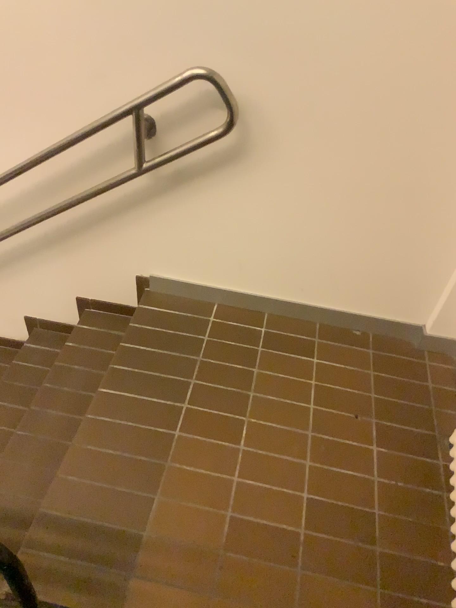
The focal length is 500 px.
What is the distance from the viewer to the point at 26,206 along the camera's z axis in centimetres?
191

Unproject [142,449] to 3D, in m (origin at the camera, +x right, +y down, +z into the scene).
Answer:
(-0.26, 0.46, 1.52)

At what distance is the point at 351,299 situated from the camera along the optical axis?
6.25ft

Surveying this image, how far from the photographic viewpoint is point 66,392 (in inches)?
73.4

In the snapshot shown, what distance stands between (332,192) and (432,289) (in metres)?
0.53

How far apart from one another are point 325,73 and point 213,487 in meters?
1.20

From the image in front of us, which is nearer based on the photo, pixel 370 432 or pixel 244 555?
pixel 244 555

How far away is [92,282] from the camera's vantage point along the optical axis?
6.93ft

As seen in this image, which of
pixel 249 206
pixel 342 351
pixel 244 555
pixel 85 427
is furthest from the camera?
pixel 342 351

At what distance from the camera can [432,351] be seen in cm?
194

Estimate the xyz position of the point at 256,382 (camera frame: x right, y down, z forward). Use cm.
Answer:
(10, 30, 175)

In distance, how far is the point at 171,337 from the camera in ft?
6.17

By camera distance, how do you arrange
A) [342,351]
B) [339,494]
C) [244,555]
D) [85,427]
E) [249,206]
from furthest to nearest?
[342,351], [249,206], [85,427], [339,494], [244,555]

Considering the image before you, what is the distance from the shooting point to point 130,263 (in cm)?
200

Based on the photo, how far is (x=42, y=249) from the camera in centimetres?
204

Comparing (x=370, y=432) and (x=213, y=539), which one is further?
(x=370, y=432)

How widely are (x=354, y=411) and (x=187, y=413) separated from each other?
56cm

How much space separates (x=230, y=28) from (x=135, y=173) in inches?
22.3

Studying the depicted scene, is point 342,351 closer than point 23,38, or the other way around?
point 23,38

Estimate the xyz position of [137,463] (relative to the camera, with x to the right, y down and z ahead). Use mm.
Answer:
(-264, 488, 1482)

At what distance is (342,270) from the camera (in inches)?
71.8

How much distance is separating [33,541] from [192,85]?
1.33 meters

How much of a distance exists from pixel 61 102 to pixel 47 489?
1.18 meters
